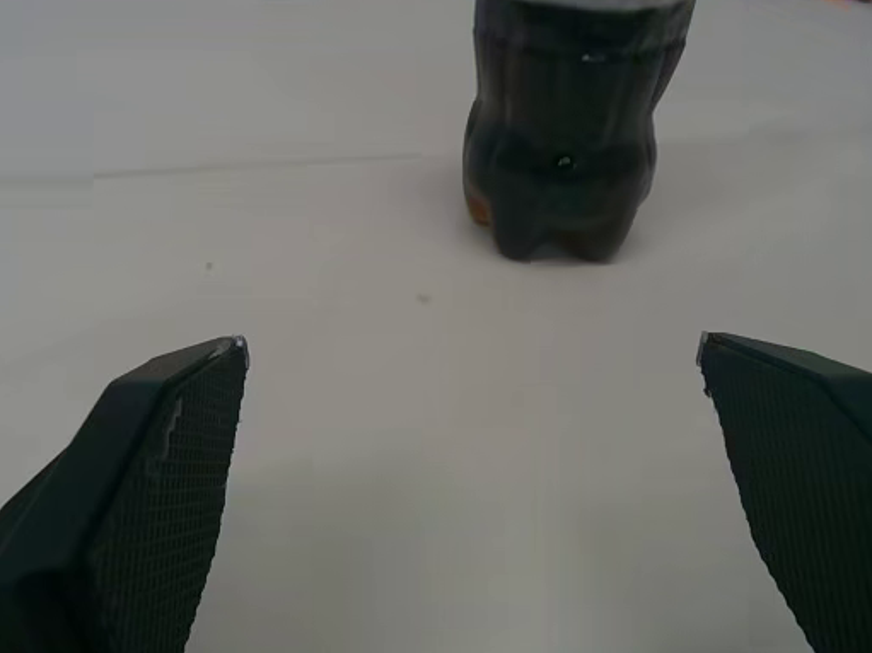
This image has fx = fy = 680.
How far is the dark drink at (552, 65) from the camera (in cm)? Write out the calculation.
Actual size ~ 5.8 cm
Opposite edges: (477, 59), (670, 75)
Size in the image = sqrt((670 - 477)**2 + (75 - 59)**2) = 194 px
Depth = focal length * actual size / size in the image = 680 * 5.8 / 194 = 20.3 cm
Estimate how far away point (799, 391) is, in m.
0.08
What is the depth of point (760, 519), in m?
0.09
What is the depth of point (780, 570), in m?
0.08
